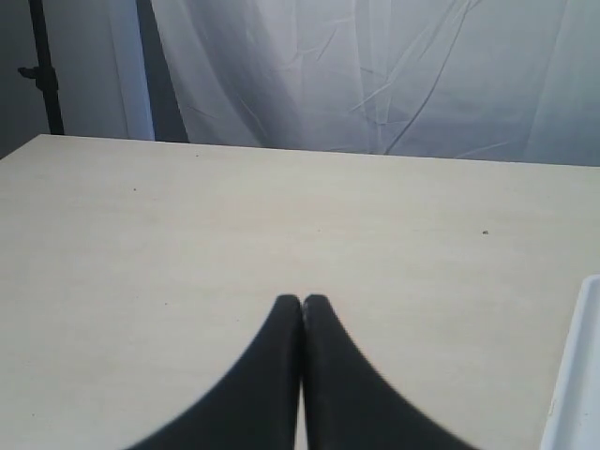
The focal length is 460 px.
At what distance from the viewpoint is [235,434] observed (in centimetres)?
6.1

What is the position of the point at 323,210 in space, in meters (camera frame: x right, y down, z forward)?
(0.029, 0.008, 0.531)

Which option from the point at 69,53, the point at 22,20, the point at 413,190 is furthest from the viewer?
the point at 69,53

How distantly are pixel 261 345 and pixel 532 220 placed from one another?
51.1cm

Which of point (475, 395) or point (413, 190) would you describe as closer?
point (475, 395)

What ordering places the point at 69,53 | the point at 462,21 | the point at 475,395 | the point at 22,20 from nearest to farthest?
the point at 475,395 < the point at 462,21 < the point at 22,20 < the point at 69,53

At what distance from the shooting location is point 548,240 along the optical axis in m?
0.488

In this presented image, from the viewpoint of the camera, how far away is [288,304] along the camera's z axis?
0.110 m

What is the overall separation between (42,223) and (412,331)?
1.289 feet

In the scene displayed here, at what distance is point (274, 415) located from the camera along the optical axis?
0.067 meters

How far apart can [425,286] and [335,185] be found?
0.206 metres

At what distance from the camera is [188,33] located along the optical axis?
0.787m

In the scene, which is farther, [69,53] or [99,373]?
[69,53]

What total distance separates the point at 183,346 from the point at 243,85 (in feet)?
1.778

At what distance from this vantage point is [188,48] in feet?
2.628

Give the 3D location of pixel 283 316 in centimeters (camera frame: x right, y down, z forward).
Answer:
(-0.3, 2.5, 10.2)

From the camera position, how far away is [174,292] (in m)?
0.406

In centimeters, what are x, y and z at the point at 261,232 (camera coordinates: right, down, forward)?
(-4.0, 3.1, 48.9)

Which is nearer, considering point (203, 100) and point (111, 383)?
point (111, 383)

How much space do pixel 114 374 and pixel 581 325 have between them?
0.359m

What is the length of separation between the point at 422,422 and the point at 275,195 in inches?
19.59

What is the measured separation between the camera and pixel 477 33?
2.278 ft

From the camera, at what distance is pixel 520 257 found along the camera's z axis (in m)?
0.462
